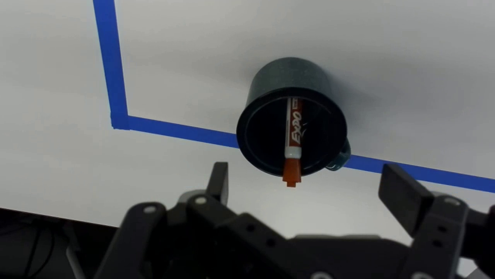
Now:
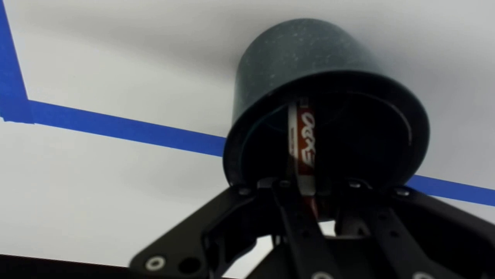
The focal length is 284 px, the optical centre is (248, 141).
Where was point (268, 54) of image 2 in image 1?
[260, 82]
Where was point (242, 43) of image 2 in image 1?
[251, 75]
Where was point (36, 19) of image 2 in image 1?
[137, 69]
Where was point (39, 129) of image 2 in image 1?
[132, 133]
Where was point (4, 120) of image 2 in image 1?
[113, 128]
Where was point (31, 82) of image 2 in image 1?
[131, 104]
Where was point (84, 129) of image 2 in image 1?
[158, 132]
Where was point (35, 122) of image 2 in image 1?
[130, 129]
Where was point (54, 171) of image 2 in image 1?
[139, 162]
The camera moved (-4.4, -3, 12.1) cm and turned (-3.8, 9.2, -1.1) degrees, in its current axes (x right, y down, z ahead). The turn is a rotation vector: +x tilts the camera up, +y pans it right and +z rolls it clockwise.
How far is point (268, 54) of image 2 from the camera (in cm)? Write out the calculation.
Match in image 1: (260, 82)
Lens distortion: small
Without the rotation = (260, 82) rotated by (3.8, -9.2, 1.1) degrees = (215, 61)
Parallax in x = 215 - 268 = -53 px
Pixels from centre = 215 - 248 = -33 px
Depth = (focal length * move right - pixels from centre * move ahead) / parallax = (284 * (-4.4) - (-33) * 12.1) / (-53) = (-1249.6 - (-399.3)) / (-53) = -850.3 / (-53) = 16.0 cm
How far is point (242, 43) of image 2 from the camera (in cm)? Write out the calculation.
Match in image 1: (251, 75)
Lens distortion: small
Without the rotation = (251, 75) rotated by (3.8, -9.2, 1.1) degrees = (206, 54)
Parallax in x = 206 - 242 = -36 px
Pixels from centre = 206 - 248 = -42 px
Depth = (focal length * move right - pixels from centre * move ahead) / parallax = (284 * (-4.4) - (-42) * 12.1) / (-36) = (-1249.6 - (-508.2)) / (-36) = -741.4 / (-36) = 20.6 cm
